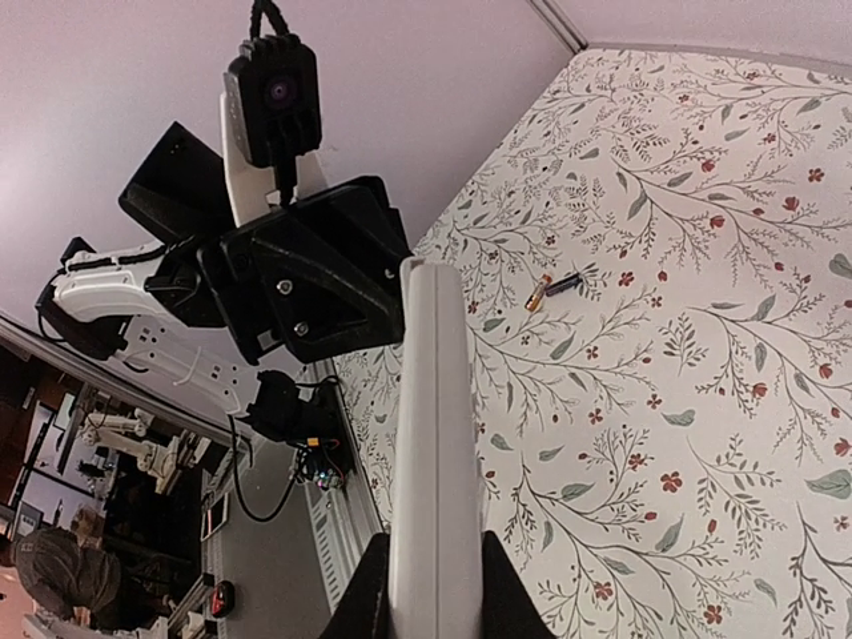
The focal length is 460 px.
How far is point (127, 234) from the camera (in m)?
0.62
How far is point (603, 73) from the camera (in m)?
0.59
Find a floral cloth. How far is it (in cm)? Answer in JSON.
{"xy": [663, 413], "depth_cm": 31.9}
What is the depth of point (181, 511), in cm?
330.2
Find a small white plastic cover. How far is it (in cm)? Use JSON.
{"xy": [435, 531], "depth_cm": 7.2}
